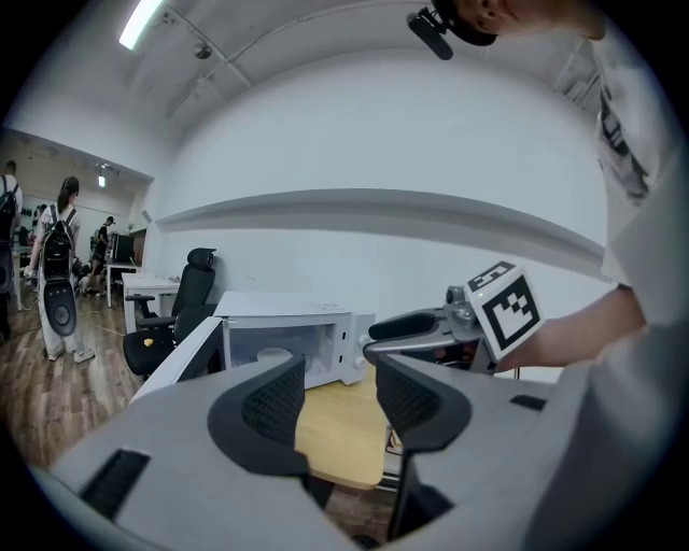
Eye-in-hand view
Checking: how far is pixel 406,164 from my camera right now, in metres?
It's about 0.619m away.
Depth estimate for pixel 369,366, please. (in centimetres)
Approximately 61.9cm.
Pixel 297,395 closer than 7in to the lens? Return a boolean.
true
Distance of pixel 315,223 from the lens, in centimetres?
About 90.1cm from the camera.
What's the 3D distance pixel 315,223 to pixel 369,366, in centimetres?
Looks like 78.4cm.
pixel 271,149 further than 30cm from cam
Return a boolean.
true
